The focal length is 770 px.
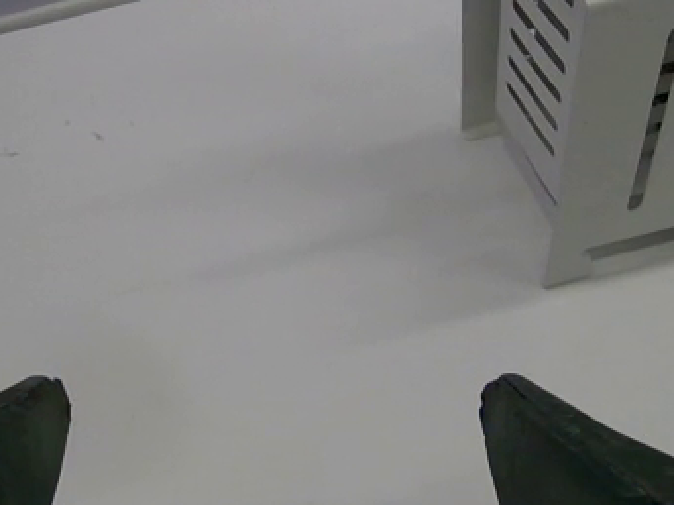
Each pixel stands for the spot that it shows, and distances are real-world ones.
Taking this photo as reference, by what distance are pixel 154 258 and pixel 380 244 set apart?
10.6 cm

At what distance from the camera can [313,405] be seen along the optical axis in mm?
296

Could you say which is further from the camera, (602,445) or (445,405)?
(445,405)

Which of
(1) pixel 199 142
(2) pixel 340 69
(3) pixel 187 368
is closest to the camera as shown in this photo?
(3) pixel 187 368

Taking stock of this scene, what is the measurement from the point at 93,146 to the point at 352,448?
23.8 cm

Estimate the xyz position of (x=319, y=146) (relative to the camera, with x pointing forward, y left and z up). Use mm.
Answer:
(399, 10, 54)

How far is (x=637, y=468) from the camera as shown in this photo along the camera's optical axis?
94 millimetres

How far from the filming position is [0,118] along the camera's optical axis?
0.452 meters

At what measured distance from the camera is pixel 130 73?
1.527 feet

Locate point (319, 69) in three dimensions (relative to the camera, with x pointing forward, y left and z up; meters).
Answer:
(0.445, 0.011, 0.103)

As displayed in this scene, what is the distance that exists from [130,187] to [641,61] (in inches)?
9.89

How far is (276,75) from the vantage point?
1.462 ft

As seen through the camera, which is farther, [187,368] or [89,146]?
[89,146]

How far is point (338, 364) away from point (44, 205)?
19.0 centimetres

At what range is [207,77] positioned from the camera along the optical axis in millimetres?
452

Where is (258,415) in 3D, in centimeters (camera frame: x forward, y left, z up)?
(29.6, 3.1, -6.4)

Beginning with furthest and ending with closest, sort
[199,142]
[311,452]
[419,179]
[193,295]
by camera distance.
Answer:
[199,142], [419,179], [193,295], [311,452]

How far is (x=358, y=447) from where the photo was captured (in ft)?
0.926

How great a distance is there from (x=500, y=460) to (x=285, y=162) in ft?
0.887

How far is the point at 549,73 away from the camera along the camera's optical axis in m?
0.285

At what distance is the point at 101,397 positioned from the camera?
31.0 centimetres

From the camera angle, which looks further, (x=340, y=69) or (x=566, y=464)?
(x=340, y=69)

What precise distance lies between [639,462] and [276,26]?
0.424 metres
